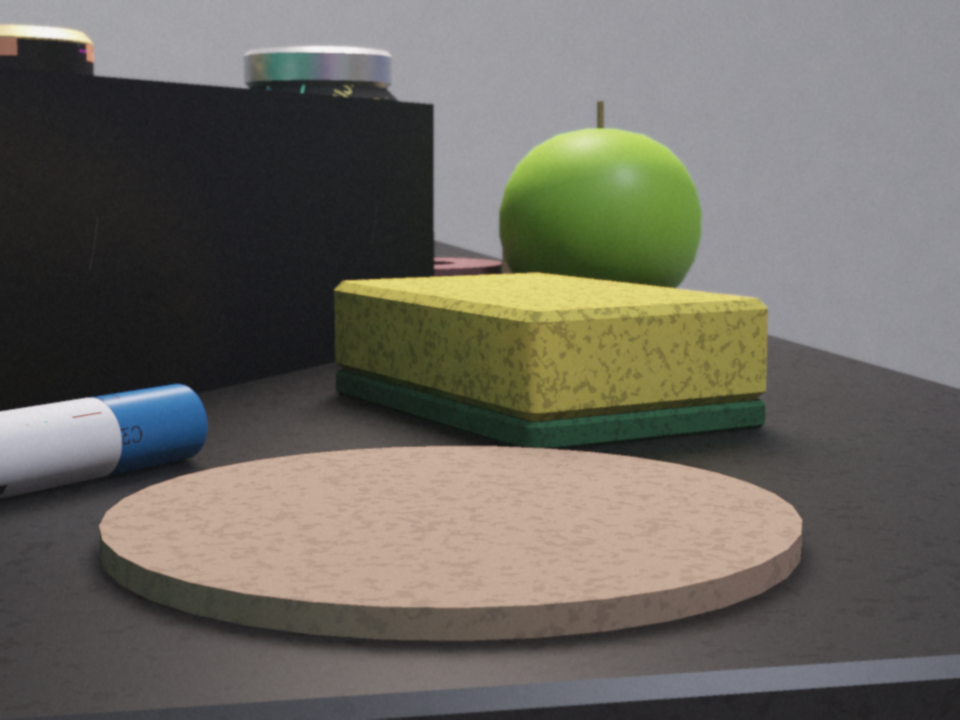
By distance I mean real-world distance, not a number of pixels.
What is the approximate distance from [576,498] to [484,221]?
10.420 ft

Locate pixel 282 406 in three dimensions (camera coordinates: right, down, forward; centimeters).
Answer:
(-4.6, 1.1, 35.2)

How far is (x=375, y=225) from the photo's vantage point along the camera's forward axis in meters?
0.449

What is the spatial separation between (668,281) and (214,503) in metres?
0.331

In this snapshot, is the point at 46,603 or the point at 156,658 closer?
the point at 156,658

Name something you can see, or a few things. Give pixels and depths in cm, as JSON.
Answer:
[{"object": "sponge", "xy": [553, 357], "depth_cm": 29.3}]

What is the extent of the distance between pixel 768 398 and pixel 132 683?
0.229 m

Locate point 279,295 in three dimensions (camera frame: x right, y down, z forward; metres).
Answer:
(-0.053, -0.017, 0.403)

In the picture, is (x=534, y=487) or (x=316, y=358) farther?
(x=316, y=358)

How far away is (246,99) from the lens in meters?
0.384

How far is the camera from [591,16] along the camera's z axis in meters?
3.488

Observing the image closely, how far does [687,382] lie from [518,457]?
0.056 metres

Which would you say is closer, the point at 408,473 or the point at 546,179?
the point at 408,473

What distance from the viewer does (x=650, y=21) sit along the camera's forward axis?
3578 mm

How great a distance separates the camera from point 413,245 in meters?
0.472

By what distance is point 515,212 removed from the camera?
1.770 feet

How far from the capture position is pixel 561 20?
135.65 inches

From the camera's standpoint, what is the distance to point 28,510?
246 mm
